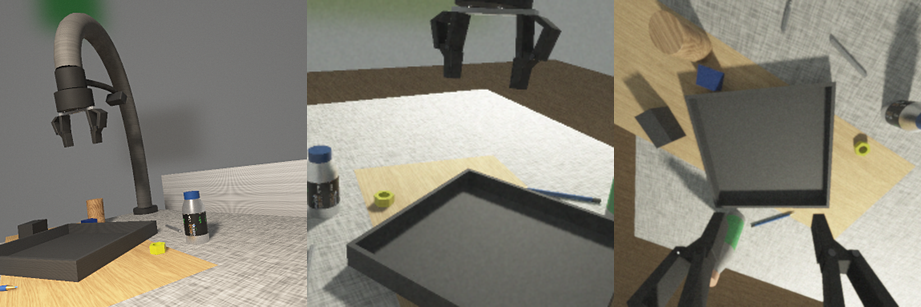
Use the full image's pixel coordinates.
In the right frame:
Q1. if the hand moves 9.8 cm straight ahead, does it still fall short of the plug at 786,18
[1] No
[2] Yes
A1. [2] Yes

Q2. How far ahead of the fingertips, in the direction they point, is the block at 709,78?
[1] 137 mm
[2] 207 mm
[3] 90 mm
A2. [2] 207 mm

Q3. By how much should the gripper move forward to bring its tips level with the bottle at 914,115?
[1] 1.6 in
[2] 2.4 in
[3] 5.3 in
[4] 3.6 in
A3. [3] 5.3 in

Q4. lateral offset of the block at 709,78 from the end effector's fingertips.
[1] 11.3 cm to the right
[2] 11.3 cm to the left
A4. [2] 11.3 cm to the left

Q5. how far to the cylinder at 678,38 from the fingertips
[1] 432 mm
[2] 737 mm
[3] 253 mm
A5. [3] 253 mm

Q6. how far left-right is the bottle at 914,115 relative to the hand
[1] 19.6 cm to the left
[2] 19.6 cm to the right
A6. [2] 19.6 cm to the right

